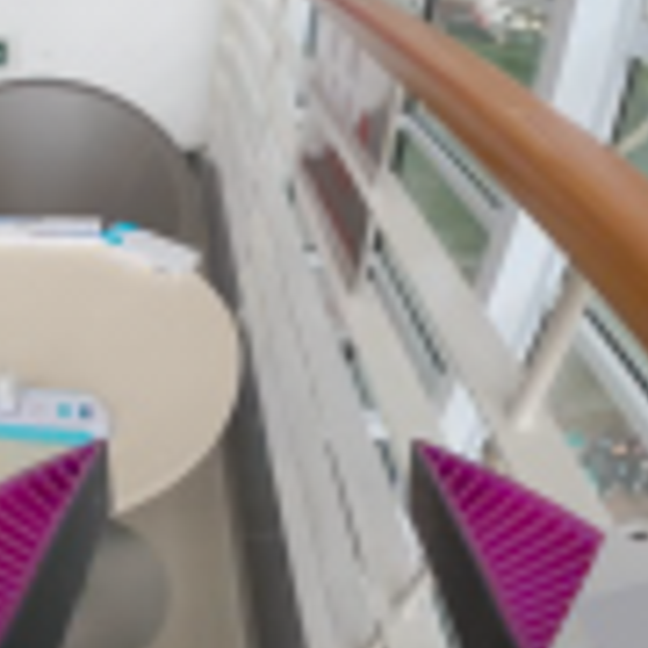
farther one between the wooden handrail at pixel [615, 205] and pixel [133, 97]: pixel [133, 97]
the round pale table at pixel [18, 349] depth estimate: 0.77m
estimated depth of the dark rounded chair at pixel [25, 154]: 1.43m
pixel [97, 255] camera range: 0.97m
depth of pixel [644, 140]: 1.52m
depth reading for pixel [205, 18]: 2.45m
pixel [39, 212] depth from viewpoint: 1.47m
